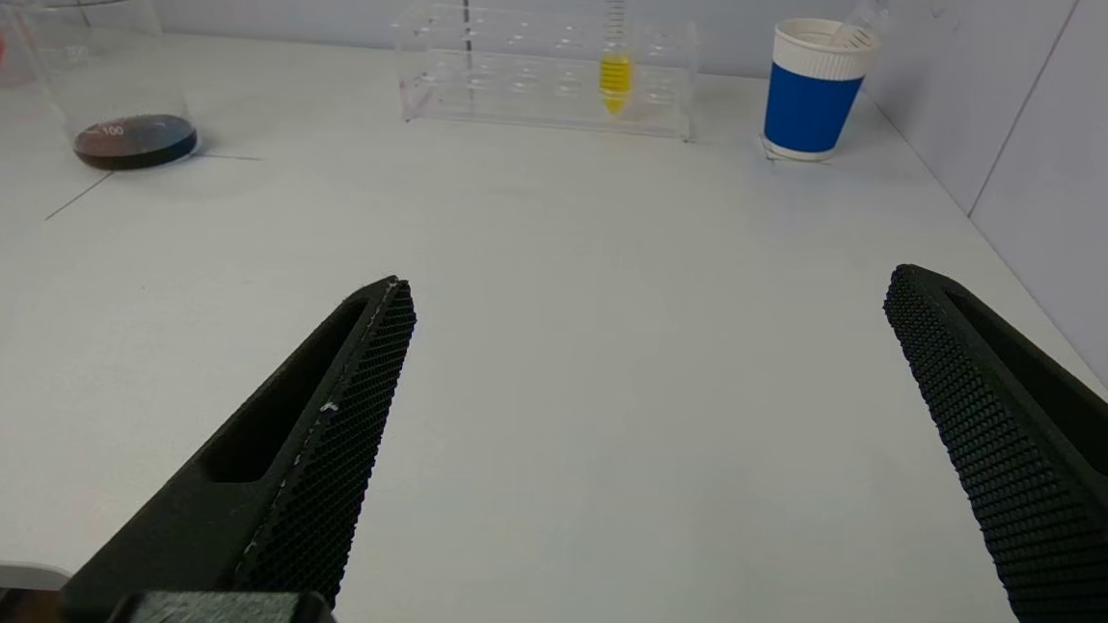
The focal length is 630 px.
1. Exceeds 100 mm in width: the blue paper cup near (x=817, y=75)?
nope
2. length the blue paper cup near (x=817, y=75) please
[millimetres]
Estimated 111 mm.
